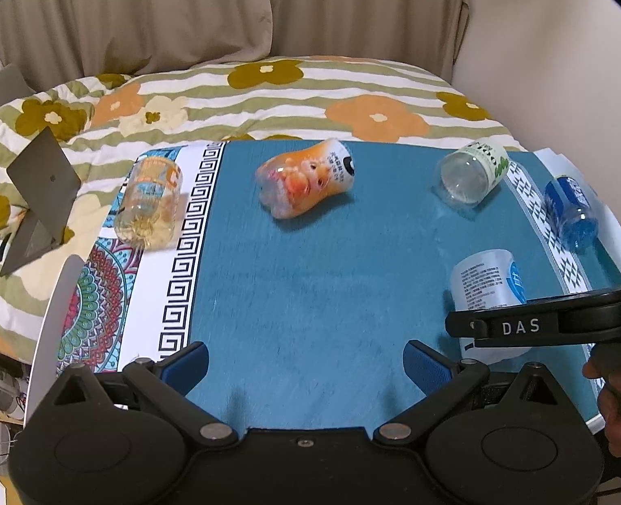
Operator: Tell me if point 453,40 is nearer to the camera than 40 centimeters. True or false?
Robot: False.
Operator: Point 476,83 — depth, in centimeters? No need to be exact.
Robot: 103
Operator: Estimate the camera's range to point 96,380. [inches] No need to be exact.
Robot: 3
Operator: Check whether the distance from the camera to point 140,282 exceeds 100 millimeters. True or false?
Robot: True.
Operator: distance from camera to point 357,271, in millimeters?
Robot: 260
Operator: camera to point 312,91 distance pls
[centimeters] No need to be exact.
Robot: 84
